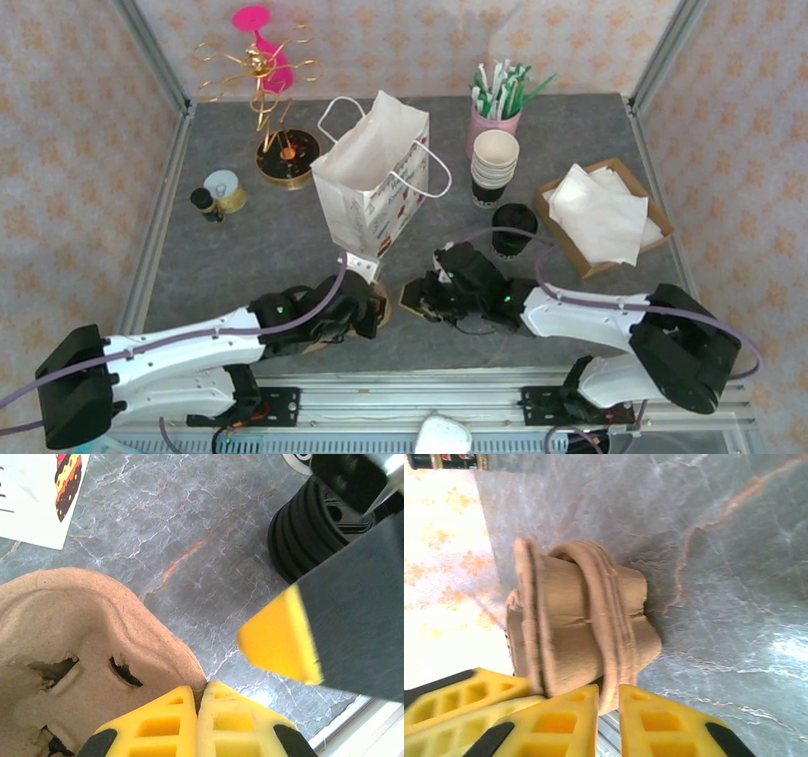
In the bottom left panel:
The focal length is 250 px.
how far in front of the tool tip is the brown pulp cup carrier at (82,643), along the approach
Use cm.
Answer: 4.1 centimetres
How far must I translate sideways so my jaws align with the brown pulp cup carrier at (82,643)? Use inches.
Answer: 2.5 inches left
